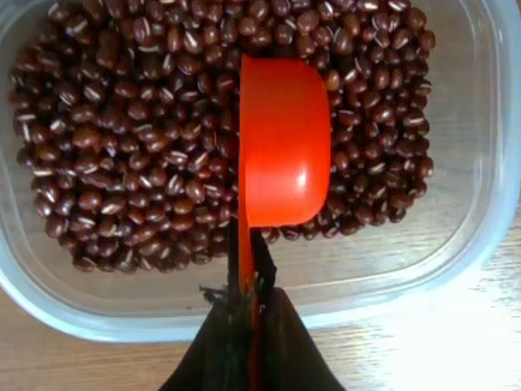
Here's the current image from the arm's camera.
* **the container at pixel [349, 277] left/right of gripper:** right
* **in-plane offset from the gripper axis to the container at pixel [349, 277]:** right by 4 centimetres, then down by 8 centimetres
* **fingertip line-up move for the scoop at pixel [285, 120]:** right by 1 centimetre, then up by 2 centimetres
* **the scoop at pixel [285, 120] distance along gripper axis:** 5 centimetres
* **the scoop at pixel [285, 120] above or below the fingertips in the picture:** above
